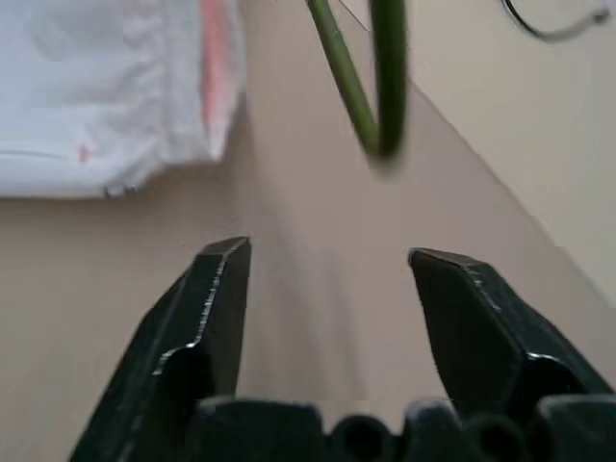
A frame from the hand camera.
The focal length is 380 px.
[INFO] the spot at pixel (368, 423) distance from viewpoint: 63 millimeters
[INFO] depth to the spot at pixel (550, 337): 62 millimeters
[INFO] distance camera to the spot at pixel (418, 260): 101 millimeters
[INFO] depth reading for the spot at pixel (342, 424): 63 millimeters
[INFO] the spot at pixel (380, 425) / the spot at pixel (342, 424) distance: 6 millimeters
[INFO] the spot at pixel (380, 425) depth value: 63 millimeters
